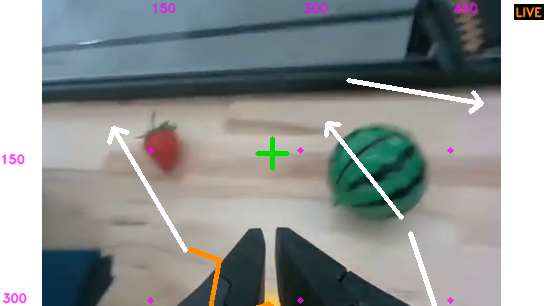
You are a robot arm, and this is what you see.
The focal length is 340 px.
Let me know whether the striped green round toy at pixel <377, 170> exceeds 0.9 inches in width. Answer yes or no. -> yes
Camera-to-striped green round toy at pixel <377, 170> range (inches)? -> 7.9 inches
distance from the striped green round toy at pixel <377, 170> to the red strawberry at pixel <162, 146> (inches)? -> 7.2 inches
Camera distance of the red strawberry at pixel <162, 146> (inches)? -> 12.0 inches
